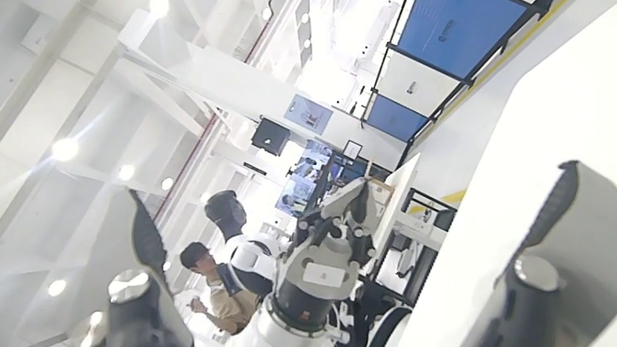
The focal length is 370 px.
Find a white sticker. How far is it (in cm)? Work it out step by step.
Location: (323, 275)
Edge pixels: (303, 271), (343, 278)
Size in pixels = sqrt((343 - 303)**2 + (278 - 271)**2) = 41 px
Real size ~ 4.0 cm
Depth = focal length * real size / size in pixels = 370 * 4.0 / 41 = 36.1 cm
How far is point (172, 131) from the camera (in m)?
7.254
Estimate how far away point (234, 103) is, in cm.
579.9
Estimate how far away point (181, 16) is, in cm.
640.0
